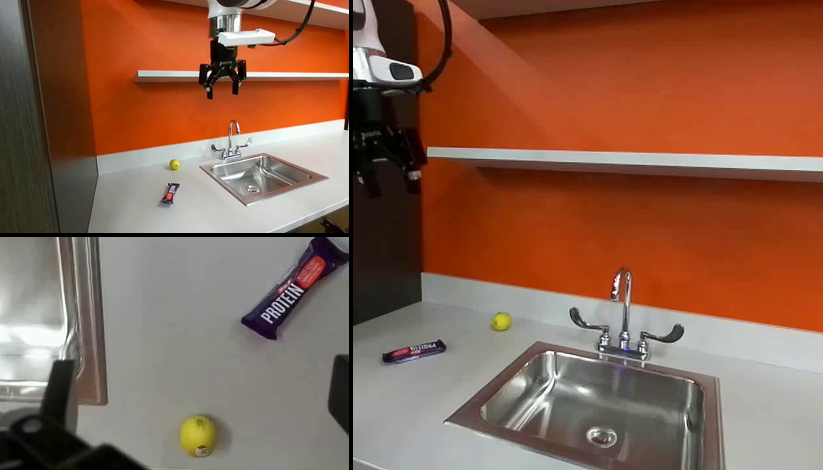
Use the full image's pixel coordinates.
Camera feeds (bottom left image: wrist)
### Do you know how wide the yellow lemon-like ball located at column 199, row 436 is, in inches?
2.2 in.

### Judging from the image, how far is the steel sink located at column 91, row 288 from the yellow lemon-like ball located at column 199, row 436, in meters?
0.263 m.

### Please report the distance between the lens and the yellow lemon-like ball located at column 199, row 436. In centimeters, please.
67.0 cm.

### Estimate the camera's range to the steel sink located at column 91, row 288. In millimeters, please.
597 mm.

